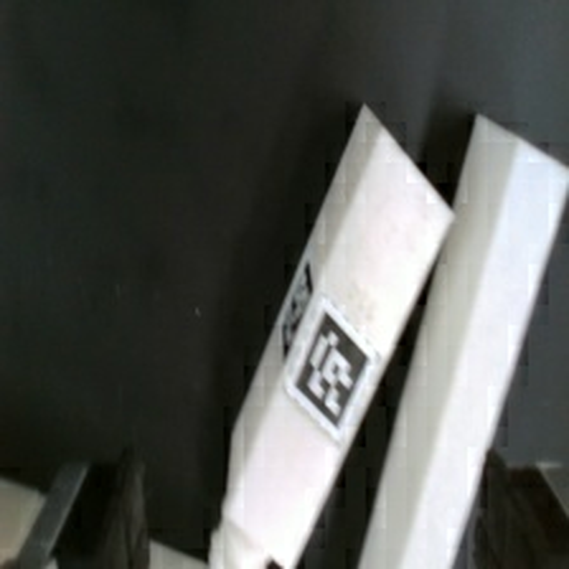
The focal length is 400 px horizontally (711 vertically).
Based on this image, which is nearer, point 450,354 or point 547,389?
point 450,354

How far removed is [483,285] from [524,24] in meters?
0.060

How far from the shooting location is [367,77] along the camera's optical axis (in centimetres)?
15.6

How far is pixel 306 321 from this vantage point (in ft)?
0.474

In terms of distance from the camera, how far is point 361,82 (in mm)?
157

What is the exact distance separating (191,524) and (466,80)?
16.5 centimetres

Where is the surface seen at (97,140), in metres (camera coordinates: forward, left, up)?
(0.157, 0.074, 0.031)

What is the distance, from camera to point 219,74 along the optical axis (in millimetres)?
154

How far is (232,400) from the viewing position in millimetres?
183

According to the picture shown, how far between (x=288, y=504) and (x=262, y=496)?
1.0 cm

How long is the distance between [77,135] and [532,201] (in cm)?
16.9

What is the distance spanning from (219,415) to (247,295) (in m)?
0.036

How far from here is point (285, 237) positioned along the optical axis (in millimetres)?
168

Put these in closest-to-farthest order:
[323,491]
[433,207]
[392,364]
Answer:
[433,207], [323,491], [392,364]

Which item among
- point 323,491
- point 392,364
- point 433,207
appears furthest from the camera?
point 392,364

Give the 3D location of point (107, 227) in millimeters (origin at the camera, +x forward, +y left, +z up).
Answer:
(164, 74, 12)

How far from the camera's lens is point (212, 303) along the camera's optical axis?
0.566 ft

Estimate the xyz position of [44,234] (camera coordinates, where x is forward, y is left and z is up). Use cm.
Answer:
(16.4, 9.9, 1.0)

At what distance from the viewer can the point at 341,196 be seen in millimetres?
147

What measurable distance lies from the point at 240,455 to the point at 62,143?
9.8 cm

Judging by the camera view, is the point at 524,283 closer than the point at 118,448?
Yes

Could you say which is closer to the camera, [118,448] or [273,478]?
[273,478]

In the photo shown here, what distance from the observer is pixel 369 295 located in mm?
142
